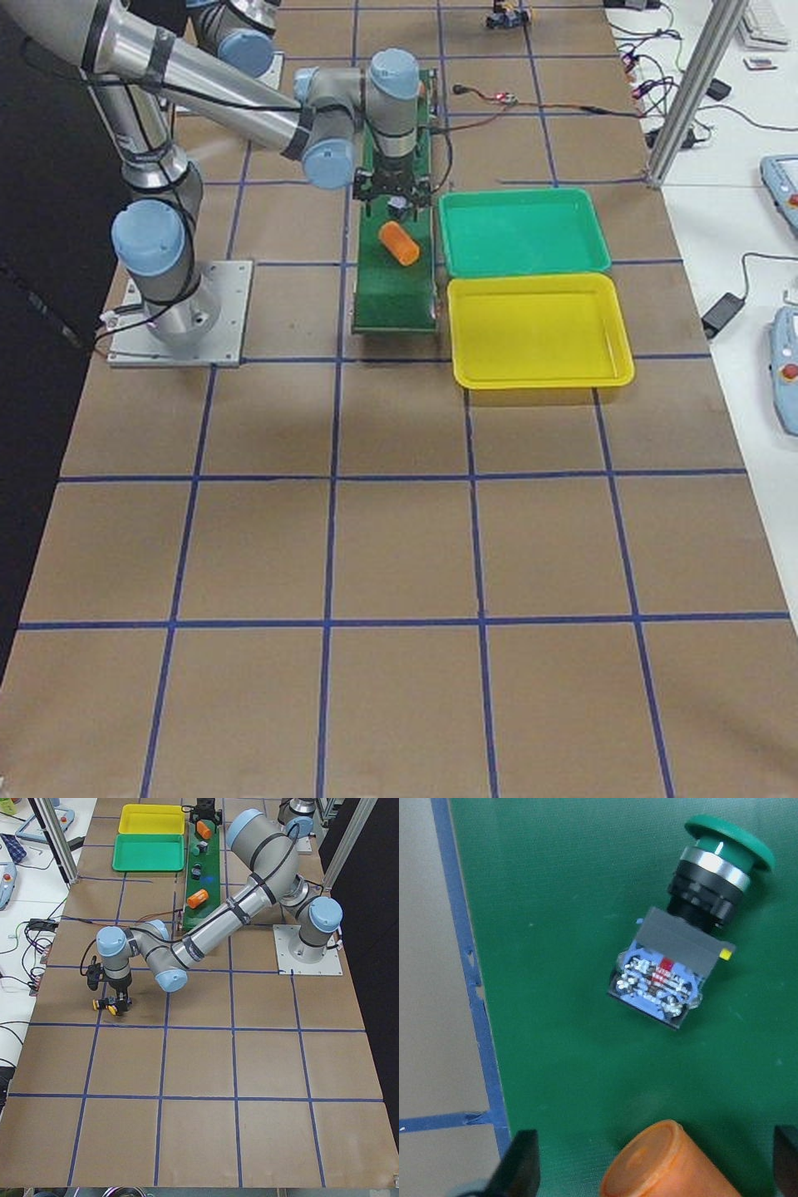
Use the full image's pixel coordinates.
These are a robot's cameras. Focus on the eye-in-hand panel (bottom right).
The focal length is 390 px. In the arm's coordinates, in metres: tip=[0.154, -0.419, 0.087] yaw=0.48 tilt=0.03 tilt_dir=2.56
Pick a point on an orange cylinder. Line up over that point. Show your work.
Orange cylinder: at (668, 1163)
Spot straight below the gripper: (651, 1119)
Gap right in the picture ≈ 0.005 m
Gap up in the picture ≈ -0.007 m
Picture right, in the arm's axes = (cos(yaw), sin(yaw)) = (cos(0.48), sin(0.48)) = (0.887, 0.462)
Picture up, in the arm's axes = (-sin(yaw), cos(yaw)) = (-0.462, 0.887)
Move = gap right * picture right + gap up * picture up = 0.005 * (0.887, 0.462) + (-0.007) * (-0.462, 0.887) = (0.008, -0.004) m
New position = tip + move = (0.154, -0.419) + (0.008, -0.004) = (0.162, -0.423) m
Distance to move = sqrt(0.008^2 + (-0.004)^2) = 0.009 m
Lined up already (within 0.02 m)? 0.009 < 0.02, so yes
